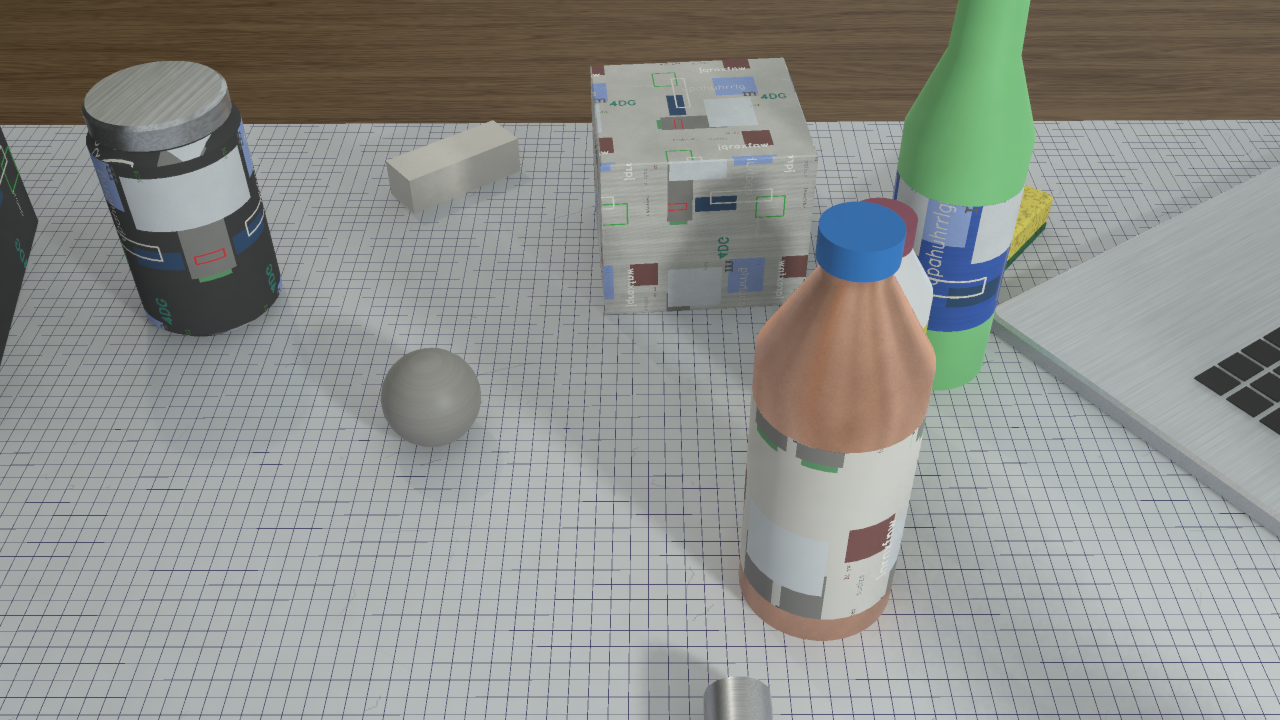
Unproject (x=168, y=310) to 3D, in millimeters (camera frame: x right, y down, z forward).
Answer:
(-253, -27, 659)

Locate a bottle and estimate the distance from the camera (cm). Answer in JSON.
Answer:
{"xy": [834, 433], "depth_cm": 44.1}

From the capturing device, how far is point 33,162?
0.813 m

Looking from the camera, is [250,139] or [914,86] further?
[914,86]

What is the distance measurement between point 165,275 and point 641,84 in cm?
27.6

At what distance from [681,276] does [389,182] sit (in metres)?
0.219

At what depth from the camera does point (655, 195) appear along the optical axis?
25.09 inches

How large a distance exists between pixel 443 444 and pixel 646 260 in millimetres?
153

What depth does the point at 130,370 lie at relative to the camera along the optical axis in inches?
25.81

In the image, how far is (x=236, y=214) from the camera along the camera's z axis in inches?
25.12

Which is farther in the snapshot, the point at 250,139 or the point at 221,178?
the point at 250,139

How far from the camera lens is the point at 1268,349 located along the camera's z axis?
64.2 centimetres

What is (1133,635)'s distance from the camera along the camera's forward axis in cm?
52.3

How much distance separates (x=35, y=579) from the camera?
0.550m

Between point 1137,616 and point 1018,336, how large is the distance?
17.7 centimetres

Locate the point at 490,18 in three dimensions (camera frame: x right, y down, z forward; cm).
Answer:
(-34.5, -78.9, 283.2)

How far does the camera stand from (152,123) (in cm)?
59.0

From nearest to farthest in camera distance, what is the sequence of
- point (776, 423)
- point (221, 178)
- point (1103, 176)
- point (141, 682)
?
point (776, 423)
point (141, 682)
point (221, 178)
point (1103, 176)

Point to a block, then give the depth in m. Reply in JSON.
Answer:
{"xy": [453, 166], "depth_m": 0.764}
